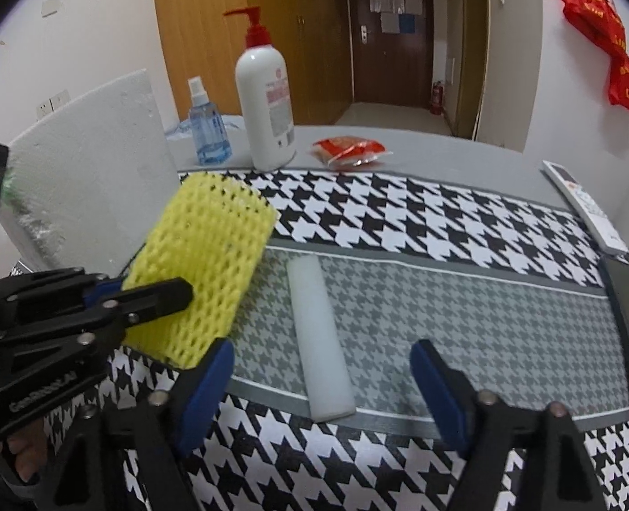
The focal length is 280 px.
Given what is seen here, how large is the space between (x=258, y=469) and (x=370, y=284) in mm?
131

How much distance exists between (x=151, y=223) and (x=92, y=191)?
0.081 meters

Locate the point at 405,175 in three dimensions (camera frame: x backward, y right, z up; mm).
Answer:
(-277, 98, 87)

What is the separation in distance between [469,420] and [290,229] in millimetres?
193

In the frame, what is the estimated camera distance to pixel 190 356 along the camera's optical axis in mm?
134

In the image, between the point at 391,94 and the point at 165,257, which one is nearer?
the point at 165,257

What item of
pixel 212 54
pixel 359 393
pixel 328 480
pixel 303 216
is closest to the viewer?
pixel 328 480

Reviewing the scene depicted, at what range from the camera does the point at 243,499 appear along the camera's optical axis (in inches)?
3.51

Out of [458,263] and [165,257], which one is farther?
[458,263]

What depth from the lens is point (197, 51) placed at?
3.509 feet

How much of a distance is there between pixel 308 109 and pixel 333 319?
206.6 cm

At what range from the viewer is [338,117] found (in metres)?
2.730

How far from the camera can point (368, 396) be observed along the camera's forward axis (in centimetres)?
12.5

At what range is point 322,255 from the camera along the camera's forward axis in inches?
7.97

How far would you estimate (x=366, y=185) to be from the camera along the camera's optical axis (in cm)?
26.7

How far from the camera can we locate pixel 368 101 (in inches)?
128.44

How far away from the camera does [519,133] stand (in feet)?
2.990

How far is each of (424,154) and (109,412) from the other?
1.235 ft

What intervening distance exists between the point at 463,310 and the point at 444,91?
142.10 inches

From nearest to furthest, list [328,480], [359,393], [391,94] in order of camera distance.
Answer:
[328,480]
[359,393]
[391,94]

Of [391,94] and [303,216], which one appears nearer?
[303,216]

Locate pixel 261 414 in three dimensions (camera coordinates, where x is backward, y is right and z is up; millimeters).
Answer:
(-123, -28, -82)

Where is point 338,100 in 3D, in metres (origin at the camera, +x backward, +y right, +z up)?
(-2.613, 0.242, 1.677)
